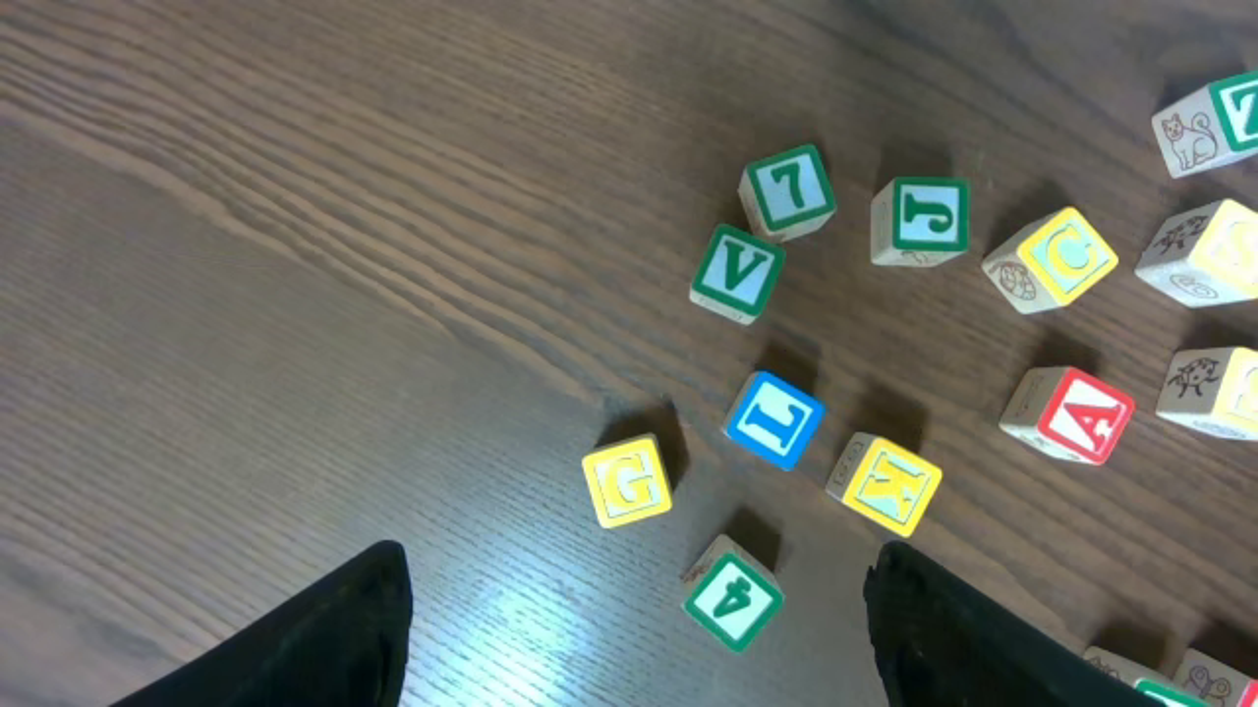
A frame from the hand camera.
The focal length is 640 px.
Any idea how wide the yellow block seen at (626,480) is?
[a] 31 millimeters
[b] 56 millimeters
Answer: a
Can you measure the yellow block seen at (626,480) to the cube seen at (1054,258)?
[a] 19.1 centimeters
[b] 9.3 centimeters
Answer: a
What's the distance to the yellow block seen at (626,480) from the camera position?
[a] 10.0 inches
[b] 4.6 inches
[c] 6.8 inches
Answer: a
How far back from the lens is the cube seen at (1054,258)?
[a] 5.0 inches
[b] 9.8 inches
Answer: b
